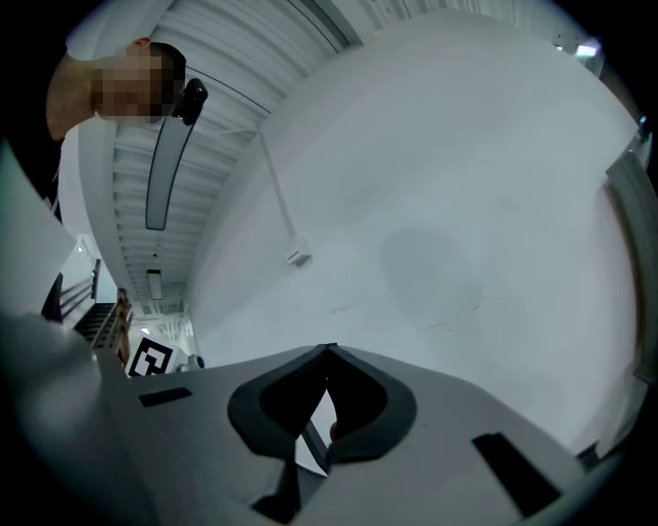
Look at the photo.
### Find the distance between pixel (x=357, y=155) and the camera.
48.3 cm

### Which sits closer to the camera, pixel (x=250, y=134) or pixel (x=377, y=258), in this frame?
Pixel (x=377, y=258)

### Depth estimate for pixel (x=395, y=349), please.
38.5 cm

### Can you tell how much farther the camera is from pixel (x=192, y=208) than from pixel (x=312, y=187)?
75.3 cm

### Distance from pixel (x=357, y=155) to pixel (x=250, y=134)?
119.2 cm

### Say the depth of pixel (x=278, y=335).
66.7 cm

### Work out how far pixel (x=278, y=335) is from pixel (x=395, y=349).
51.8 cm

